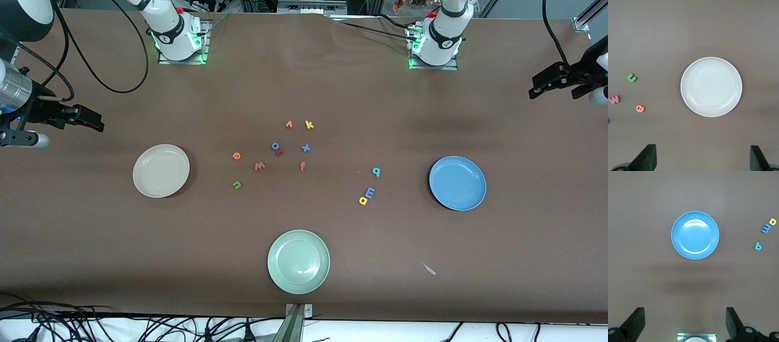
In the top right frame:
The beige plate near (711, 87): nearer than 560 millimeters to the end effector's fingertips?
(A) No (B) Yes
(B) Yes
